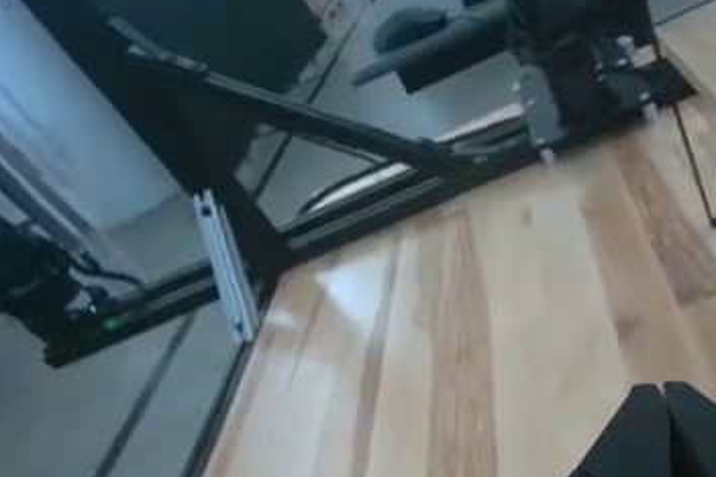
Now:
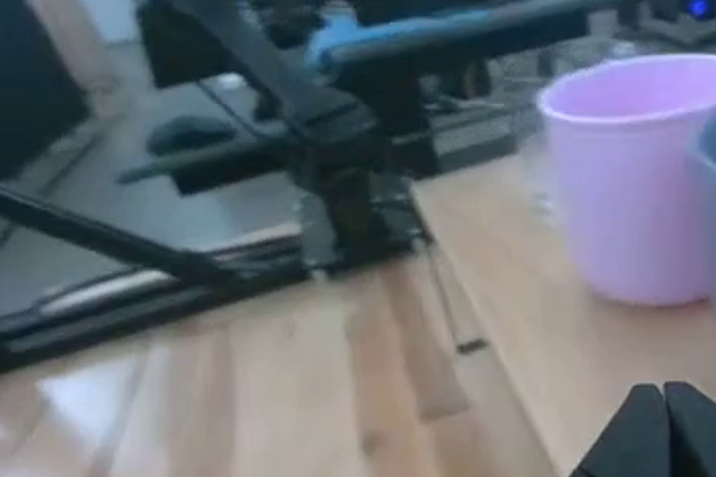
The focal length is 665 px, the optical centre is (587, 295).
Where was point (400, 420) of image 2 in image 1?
[654, 302]
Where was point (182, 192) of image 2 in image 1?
[409, 89]
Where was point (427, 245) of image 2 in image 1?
[662, 108]
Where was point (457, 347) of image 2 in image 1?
[711, 220]
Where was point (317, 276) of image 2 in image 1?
[546, 155]
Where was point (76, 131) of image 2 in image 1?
[317, 58]
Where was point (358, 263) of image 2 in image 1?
[583, 140]
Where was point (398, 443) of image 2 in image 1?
[655, 326]
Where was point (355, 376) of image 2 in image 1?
[599, 256]
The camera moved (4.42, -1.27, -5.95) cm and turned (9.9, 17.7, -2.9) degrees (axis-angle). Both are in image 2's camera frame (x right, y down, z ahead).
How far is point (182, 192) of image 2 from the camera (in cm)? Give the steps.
Match in image 1: (409, 89)
Lens distortion: small
With the camera's turn undone = (409, 89) rotated by (-9.9, -17.7, 2.9) degrees = (183, 176)
Shift in y = 176 − 192 = -16 px
Pixels from centre = 176 − 295 = -119 px
Depth = (focal length × move down − pixels from centre × move ahead) ÷ shift = (665 × (-1.27) − (-119) × (-5.95)) ÷ (-16) = (-844.55 − 708.05) ÷ (-16) = -1552.6 ÷ (-16) = 97.0 cm
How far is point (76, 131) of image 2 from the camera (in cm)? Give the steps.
Match in image 1: (317, 58)
Lens distortion: too large to triangulate
Estimated depth ≈ 410.9 cm
